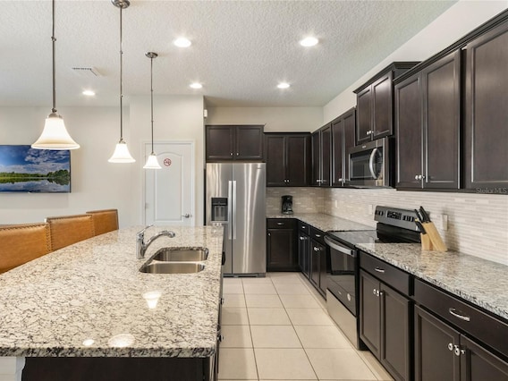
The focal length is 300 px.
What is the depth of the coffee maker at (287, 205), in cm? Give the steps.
Opposite edges: (287, 195), (287, 214)
Physical size ≈ 33.4 cm
Size in pixels = 214 - 195 = 19 px
Depth = focal length * physical size / size in pixels = 300 * 33.4 / 19 = 527.4 cm
